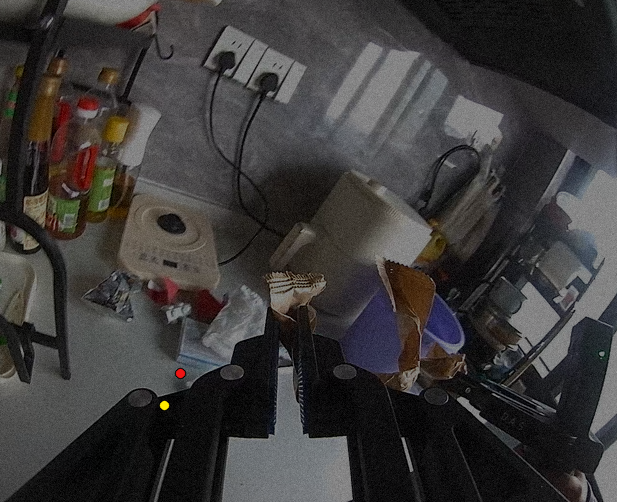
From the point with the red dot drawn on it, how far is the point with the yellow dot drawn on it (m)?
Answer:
That's roughly 0.302 meters.
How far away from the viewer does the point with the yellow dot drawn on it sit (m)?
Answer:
The camera is 0.067 meters from the point with the yellow dot drawn on it.
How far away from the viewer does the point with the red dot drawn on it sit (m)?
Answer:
0.322 meters, roughly.
